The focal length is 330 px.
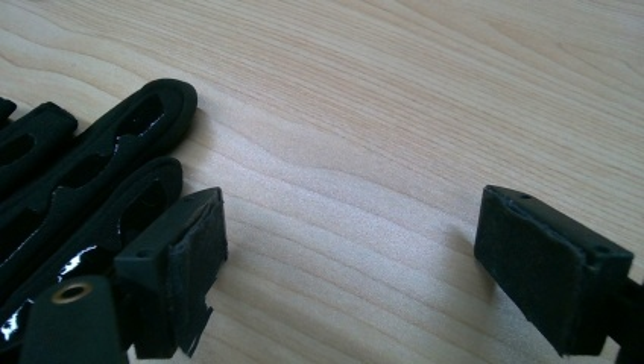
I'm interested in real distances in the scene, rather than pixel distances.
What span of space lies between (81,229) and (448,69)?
0.151 meters

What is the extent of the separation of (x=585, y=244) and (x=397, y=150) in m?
0.072

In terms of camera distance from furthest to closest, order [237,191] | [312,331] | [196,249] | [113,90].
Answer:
[113,90] → [237,191] → [312,331] → [196,249]

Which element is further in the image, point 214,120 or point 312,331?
point 214,120

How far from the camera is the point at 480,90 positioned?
0.141 metres

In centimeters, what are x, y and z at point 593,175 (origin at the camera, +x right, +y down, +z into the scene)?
(10.1, -0.2, 12.2)

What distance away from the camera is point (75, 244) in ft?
0.301

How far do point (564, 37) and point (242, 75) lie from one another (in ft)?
0.507

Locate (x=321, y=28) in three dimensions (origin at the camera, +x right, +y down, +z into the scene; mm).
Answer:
(0, -74, 158)

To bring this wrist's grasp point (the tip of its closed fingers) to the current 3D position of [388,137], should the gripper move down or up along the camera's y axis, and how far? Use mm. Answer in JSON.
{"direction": "up", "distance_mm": 24}

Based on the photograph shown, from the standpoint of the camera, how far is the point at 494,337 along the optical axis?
96 mm

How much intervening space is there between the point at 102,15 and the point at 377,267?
0.176m

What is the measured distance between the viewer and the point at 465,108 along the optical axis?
13.5 centimetres

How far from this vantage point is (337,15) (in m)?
0.163

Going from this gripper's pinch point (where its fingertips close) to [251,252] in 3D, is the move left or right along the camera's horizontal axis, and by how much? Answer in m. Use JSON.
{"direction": "left", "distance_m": 0.031}

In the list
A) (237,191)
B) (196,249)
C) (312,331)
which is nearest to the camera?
(196,249)

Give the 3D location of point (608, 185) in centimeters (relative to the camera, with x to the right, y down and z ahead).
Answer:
(10.6, 0.2, 12.1)

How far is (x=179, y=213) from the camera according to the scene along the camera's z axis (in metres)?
0.076

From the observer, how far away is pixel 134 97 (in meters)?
0.117

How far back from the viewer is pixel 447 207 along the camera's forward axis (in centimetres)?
11.4

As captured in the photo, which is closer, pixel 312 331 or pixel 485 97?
pixel 312 331

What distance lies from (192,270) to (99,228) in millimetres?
46

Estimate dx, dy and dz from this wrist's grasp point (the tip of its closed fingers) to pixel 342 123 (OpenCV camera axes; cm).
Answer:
(-0.1, -2.9, 1.8)

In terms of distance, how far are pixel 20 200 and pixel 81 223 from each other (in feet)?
0.059

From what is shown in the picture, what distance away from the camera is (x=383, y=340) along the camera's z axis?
94 millimetres

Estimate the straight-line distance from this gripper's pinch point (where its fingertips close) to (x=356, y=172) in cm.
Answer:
1.3

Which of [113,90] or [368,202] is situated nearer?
[368,202]
